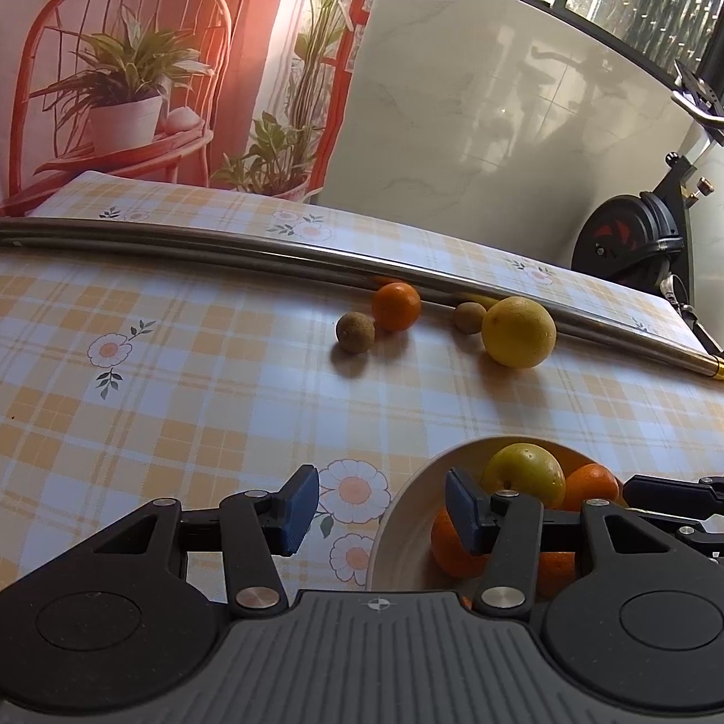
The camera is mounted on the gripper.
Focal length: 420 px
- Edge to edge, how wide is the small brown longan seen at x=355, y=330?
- 25 millimetres
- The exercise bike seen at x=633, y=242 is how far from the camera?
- 1063 millimetres
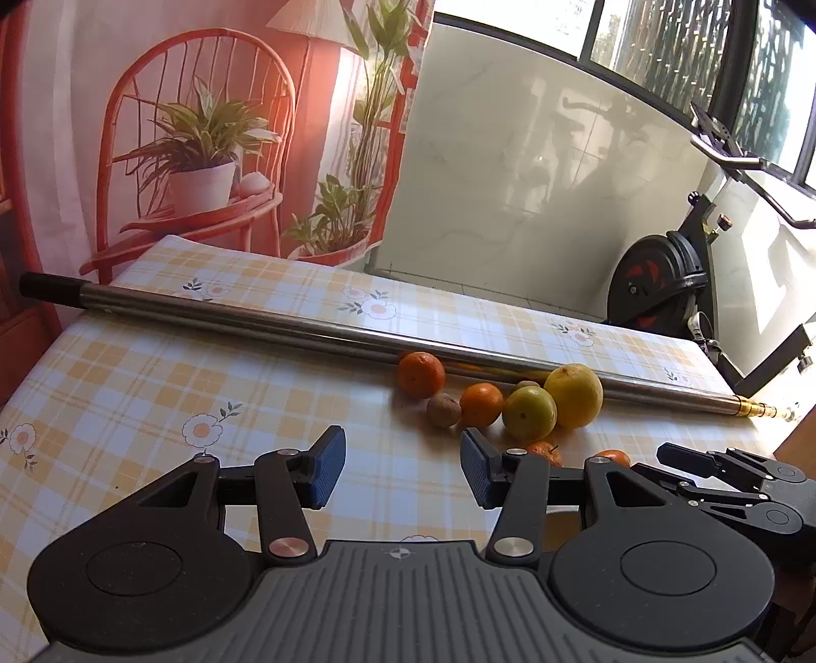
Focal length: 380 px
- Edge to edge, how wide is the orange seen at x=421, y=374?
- 38 millimetres
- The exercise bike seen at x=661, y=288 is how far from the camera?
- 1036 millimetres
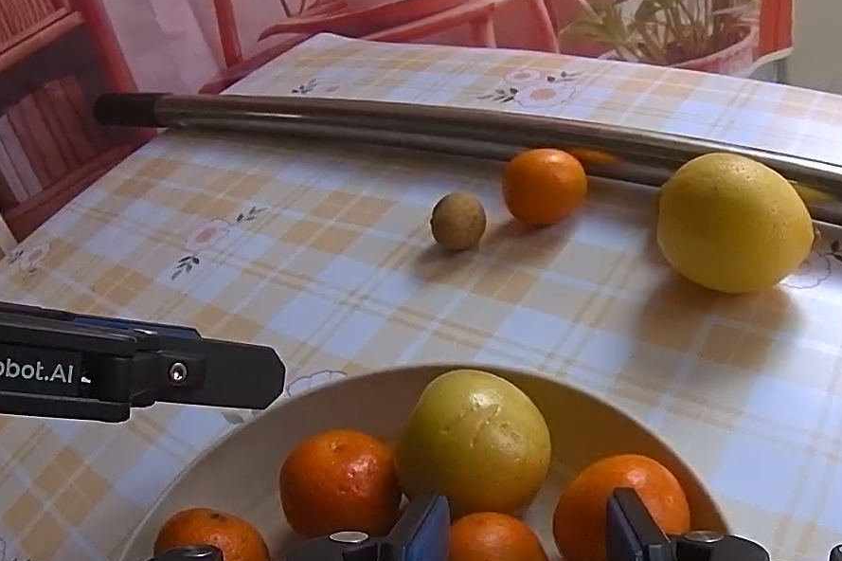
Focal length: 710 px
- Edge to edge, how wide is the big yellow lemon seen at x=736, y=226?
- 58 millimetres
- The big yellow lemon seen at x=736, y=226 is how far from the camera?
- 251 millimetres
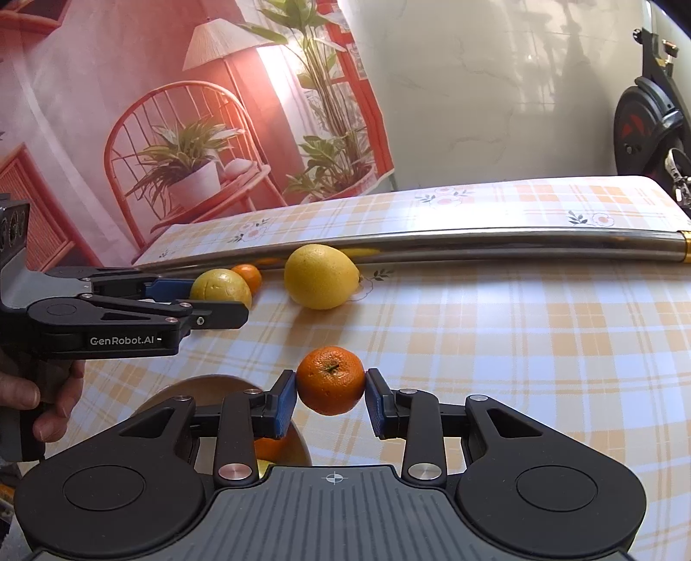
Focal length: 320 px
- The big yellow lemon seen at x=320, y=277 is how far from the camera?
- 250 millimetres
